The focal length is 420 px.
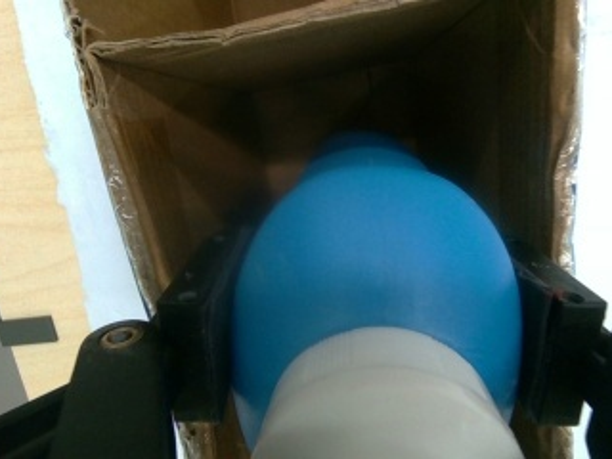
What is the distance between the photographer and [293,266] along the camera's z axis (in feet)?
0.242

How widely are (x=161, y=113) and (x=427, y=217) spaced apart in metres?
0.080

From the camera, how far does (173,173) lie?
0.120 m

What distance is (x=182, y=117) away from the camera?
0.432 ft

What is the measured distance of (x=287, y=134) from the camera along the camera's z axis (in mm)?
251

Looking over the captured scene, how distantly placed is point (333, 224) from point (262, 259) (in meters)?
0.015

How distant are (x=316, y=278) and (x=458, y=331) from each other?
0.083 feet

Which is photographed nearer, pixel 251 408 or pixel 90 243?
pixel 251 408

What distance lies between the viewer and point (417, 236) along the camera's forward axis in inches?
2.83

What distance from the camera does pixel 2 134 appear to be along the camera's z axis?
11.19 inches

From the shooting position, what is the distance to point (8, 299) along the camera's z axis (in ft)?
1.041

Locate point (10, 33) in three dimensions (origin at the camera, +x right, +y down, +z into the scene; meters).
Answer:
(-0.186, -0.123, 0.266)

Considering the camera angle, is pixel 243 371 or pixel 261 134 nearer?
pixel 243 371

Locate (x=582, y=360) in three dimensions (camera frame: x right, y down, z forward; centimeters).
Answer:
(4.8, 2.3, 6.9)

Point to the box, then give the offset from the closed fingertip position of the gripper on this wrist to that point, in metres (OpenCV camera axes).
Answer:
(152,155), offset (-0.053, -0.027, -0.006)

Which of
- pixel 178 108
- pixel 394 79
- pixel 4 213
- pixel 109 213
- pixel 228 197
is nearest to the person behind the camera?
pixel 178 108

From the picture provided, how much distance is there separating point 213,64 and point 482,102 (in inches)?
3.10

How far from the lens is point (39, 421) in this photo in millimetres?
66
